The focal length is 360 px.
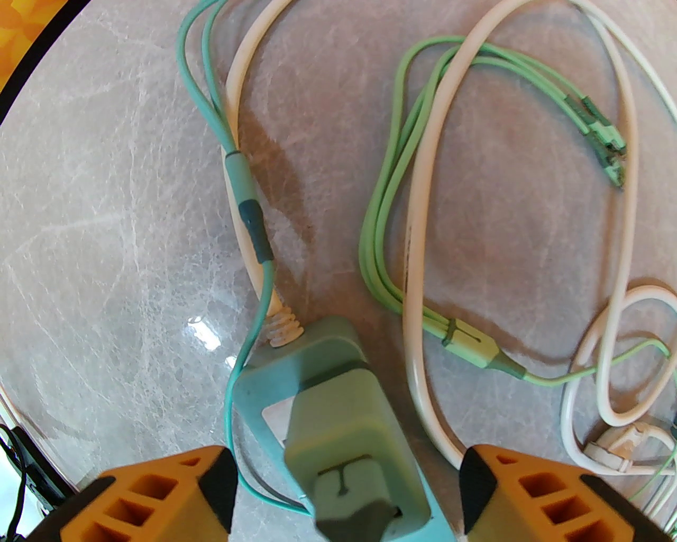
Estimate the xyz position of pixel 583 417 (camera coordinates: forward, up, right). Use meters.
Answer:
(0.149, -0.074, 0.135)

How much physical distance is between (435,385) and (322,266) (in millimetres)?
71

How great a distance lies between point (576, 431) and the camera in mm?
151

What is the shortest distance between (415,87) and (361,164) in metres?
0.04

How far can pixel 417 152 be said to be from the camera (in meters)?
0.13

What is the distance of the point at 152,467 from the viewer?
69 millimetres

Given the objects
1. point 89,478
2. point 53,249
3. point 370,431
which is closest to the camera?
point 370,431

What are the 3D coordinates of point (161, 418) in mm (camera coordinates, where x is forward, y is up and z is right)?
(156, -69, -92)

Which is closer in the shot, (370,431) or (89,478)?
(370,431)

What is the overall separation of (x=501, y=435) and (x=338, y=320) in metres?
0.10

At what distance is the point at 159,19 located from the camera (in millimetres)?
125

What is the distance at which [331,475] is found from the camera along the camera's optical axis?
73 millimetres

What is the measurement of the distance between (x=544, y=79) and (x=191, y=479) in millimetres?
197

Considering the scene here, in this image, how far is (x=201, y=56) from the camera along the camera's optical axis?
13.0 cm

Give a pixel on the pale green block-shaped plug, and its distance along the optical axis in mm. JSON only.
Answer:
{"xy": [338, 418], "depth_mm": 82}

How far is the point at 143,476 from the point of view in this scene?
6.5cm

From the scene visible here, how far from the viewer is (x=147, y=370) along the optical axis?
15.2 cm

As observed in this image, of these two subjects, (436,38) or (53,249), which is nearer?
(436,38)
